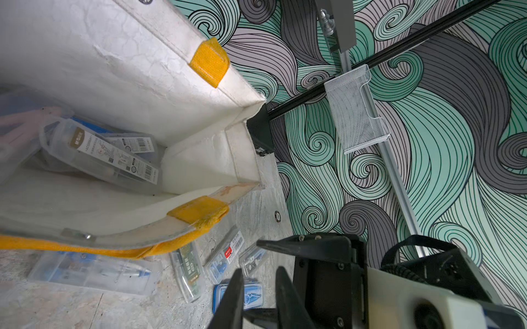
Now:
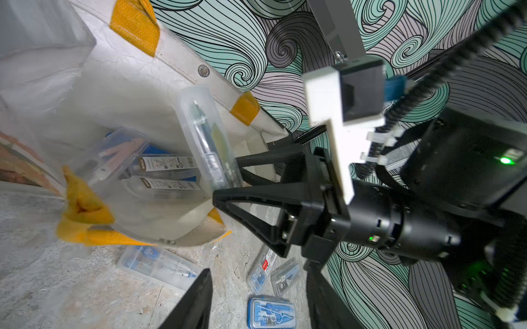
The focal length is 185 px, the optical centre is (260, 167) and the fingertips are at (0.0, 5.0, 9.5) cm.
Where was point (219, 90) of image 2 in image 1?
[170, 27]
